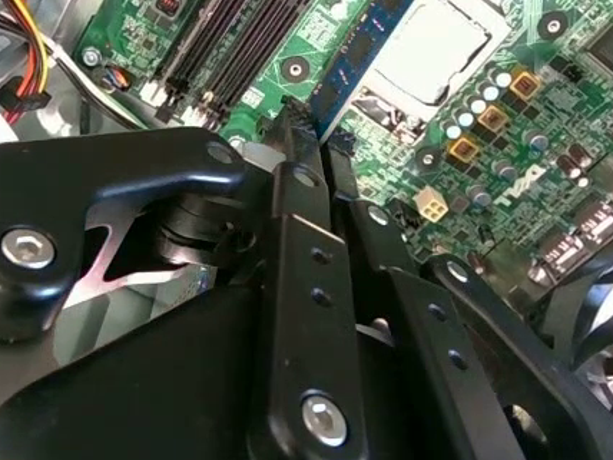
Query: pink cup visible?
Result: no
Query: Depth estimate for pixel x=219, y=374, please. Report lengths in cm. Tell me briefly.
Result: That's 7.3 cm.
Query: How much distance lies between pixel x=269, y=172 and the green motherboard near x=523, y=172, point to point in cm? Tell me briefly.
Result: My estimate is 18.1 cm.
